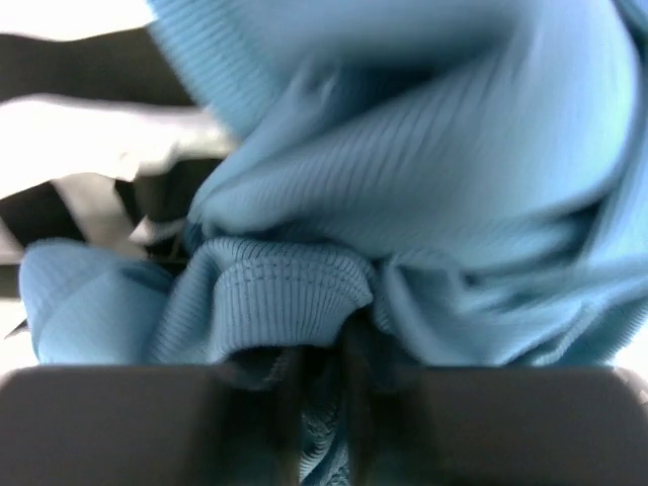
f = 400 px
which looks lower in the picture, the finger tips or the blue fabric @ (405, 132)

the finger tips

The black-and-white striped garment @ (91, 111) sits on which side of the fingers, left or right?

left

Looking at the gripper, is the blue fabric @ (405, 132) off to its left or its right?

right

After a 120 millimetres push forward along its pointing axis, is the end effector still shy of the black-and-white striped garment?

nope

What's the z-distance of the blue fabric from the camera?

about 95 millimetres

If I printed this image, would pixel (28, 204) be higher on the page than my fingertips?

yep

